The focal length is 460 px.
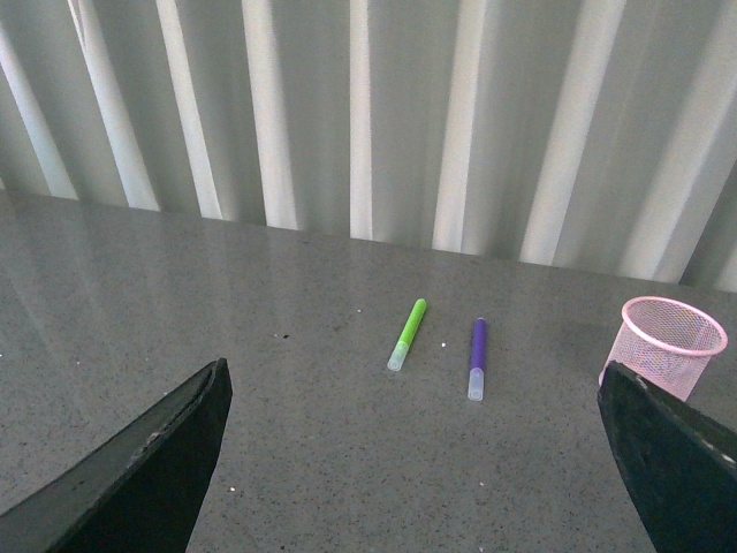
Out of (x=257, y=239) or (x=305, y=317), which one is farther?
(x=257, y=239)

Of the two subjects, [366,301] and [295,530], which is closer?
[295,530]

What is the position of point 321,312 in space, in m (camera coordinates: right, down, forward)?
(-0.059, 0.038, 0.594)

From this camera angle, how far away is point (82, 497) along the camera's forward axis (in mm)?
61

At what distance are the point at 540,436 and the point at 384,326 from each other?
22.0 centimetres

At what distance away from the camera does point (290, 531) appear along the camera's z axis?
349 mm

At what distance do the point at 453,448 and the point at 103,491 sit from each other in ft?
1.295

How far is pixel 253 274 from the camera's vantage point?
67.3 centimetres

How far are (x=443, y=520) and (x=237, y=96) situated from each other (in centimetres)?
66.8

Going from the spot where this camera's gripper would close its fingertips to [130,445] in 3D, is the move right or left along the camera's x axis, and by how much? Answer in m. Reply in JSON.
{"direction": "left", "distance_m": 0.046}

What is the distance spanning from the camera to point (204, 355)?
0.519 m

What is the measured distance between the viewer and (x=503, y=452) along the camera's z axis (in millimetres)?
417

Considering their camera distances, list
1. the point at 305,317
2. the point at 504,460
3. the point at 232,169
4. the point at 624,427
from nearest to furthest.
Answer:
the point at 624,427 → the point at 504,460 → the point at 305,317 → the point at 232,169

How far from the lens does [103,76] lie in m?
0.730

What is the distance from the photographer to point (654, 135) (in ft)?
2.041

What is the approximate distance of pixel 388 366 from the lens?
0.510 meters

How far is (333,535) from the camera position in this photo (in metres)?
0.348

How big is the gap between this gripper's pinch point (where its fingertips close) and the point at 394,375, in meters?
0.407

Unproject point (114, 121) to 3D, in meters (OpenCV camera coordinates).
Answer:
(-0.431, -0.275, 0.774)

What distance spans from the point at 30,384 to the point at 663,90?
82.5 cm

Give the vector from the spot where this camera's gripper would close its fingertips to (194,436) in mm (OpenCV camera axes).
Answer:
(-40, 6, -19)

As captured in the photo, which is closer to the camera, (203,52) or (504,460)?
(504,460)

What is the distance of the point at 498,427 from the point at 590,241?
41.5 cm

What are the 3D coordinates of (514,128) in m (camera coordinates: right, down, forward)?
(0.207, -0.220, 0.649)

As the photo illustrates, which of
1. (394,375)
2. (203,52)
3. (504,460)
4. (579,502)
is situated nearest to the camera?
(579,502)

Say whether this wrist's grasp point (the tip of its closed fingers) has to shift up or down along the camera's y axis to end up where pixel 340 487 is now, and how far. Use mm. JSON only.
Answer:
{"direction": "down", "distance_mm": 149}

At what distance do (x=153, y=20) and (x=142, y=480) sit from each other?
2.622 ft
